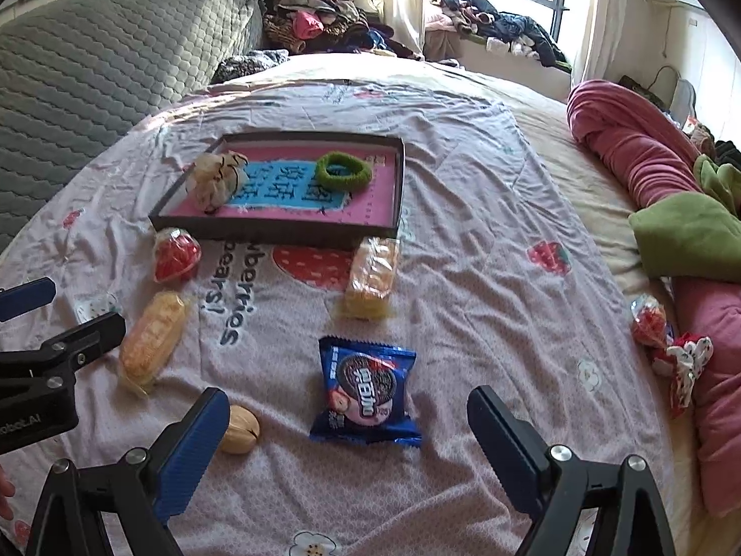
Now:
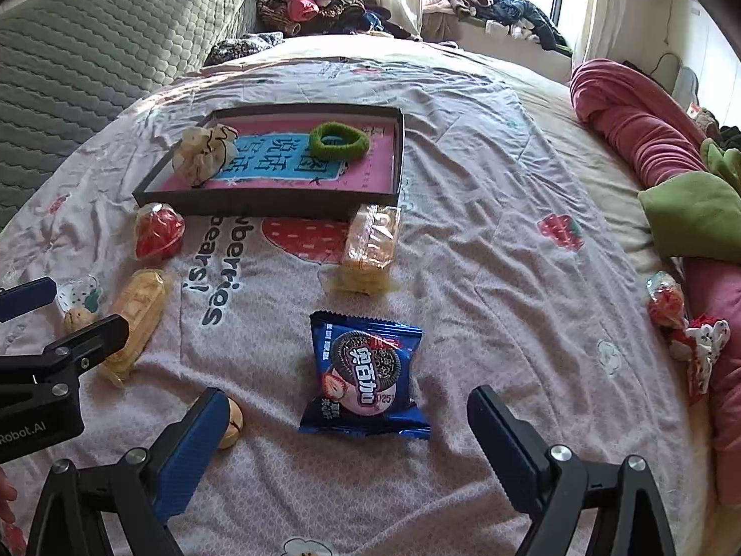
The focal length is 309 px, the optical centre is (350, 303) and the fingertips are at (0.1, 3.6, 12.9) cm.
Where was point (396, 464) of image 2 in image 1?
[392, 468]
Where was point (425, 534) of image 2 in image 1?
[416, 529]
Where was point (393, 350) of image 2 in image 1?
[390, 370]
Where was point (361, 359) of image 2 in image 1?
[362, 378]
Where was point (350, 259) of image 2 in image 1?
[354, 289]
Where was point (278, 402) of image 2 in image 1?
[291, 414]
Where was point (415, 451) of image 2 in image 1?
[408, 457]
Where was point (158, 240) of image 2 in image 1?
[177, 264]
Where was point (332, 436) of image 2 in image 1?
[337, 443]
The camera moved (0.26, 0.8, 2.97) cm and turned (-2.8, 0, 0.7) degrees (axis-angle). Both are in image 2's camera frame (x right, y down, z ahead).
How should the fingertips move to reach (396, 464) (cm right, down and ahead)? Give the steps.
In image 1: (392, 468)
Lens distortion: too large to triangulate
Depth ≈ 15.7 cm
Right of the camera ≈ 2.6 cm
Down from the camera ≈ 9.1 cm
Offset = (right, down, depth) − fingertips = (2.6, 9.1, 15.7) − (0.1, 3.6, 12.9) = (2.5, 5.5, 2.8) cm
Is that point where the fingertips would close? no
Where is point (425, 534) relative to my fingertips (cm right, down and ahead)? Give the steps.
In image 1: (416, 529)
Lens distortion: large, but it has little effect on this depth
With the camera's turn undone = (416, 529) rotated by (2.8, 0, -0.7) degrees = (416, 506)
Shift in y = 506 − 534 = -28 px
Pixels from centre = 506 − 303 = 203 px
Depth = (focal length × move down − pixels from centre × move ahead) ÷ shift = (309 × 0.8 − 203 × 2.97) ÷ (-28) = (247.2 − 602.91) ÷ (-28) = -355.71 ÷ (-28) = 12.7 cm
Right of the camera ≈ 4.0 cm
Down from the camera ≈ 12.3 cm
Offset = (right, down, depth) − fingertips = (4.0, 12.3, 12.7) − (0.1, 3.6, 12.9) = (3.9, 8.7, -0.2) cm
Is that point where the fingertips would close? no
